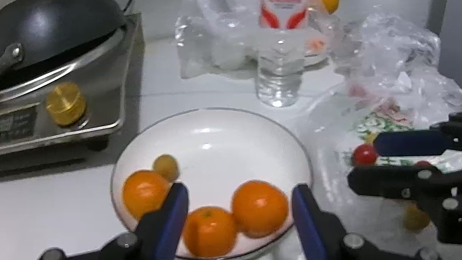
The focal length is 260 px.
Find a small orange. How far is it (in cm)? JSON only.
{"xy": [209, 230], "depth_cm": 16.2}
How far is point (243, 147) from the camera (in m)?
0.276
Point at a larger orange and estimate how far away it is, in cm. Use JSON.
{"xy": [260, 202], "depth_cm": 17.3}
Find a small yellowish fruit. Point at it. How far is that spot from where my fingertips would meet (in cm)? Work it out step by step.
Where the fingertips would meet: at (236, 193), depth ~ 13.1 cm
Small yellowish fruit: at (166, 166), depth ~ 22.8 cm
Ahead = object depth - fingertip depth = 22.8 - 13.1 = 9.7 cm
Right of the fingertips ~ -6.3 cm
Down from the fingertips ~ 0.2 cm
Distance = sqrt(ahead**2 + right**2 + down**2) = sqrt(9.7**2 + (-6.3)**2 + 0.2**2) = 11.6 cm
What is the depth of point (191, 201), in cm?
22.2
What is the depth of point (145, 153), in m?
0.250
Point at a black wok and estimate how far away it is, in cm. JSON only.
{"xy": [54, 28], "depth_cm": 28.6}
